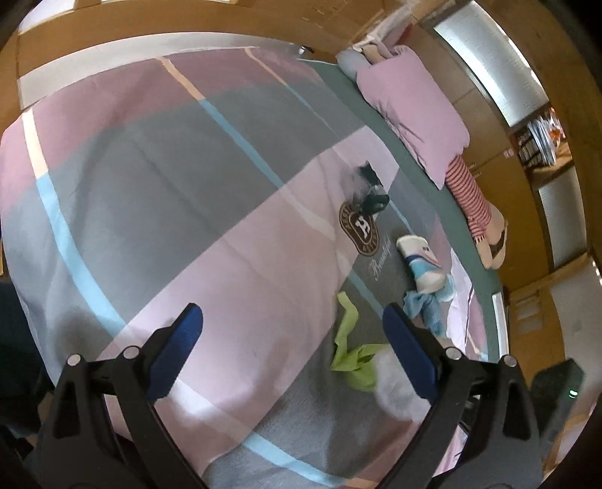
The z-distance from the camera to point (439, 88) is 67.0 cm.
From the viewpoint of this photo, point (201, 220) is 18.1 cm away.
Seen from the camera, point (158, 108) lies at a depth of 19.1 cm.
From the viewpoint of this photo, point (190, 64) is 24.5 cm away.
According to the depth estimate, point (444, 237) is 51.8 cm from the camera.
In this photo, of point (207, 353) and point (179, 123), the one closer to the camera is point (207, 353).
